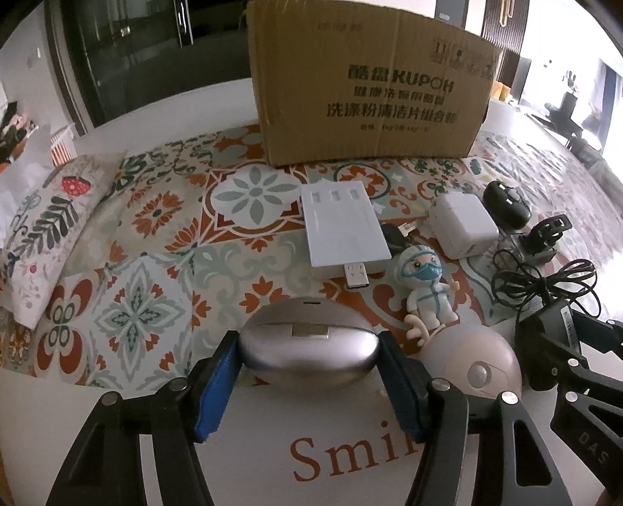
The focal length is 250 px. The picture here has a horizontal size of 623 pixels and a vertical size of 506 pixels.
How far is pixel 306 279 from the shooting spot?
0.510 feet

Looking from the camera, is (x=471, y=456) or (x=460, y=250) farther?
(x=460, y=250)

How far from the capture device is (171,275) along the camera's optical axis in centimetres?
15.7

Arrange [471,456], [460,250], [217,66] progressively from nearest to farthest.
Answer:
[471,456] < [460,250] < [217,66]

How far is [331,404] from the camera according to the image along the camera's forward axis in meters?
0.112

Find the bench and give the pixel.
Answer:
(270, 465)

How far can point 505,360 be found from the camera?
0.090 meters

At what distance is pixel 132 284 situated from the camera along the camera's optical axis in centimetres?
15.2

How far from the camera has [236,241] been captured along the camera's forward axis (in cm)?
17.4

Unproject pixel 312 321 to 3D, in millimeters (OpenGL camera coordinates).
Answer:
(0, -28, -99)

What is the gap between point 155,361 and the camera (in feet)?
0.397

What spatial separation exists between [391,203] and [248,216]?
114mm

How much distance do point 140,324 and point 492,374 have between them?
20.4 cm

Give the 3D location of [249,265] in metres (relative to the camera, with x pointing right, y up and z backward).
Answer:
(-0.040, -0.008, -0.161)

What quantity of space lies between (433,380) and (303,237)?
127mm

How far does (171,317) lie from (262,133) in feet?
0.509

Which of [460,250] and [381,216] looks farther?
[381,216]

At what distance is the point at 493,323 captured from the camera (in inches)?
5.31

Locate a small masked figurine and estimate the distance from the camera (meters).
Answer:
[428,288], 0.130 meters

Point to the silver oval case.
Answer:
[310,350]

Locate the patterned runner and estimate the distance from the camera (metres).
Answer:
(155, 247), 0.171 metres
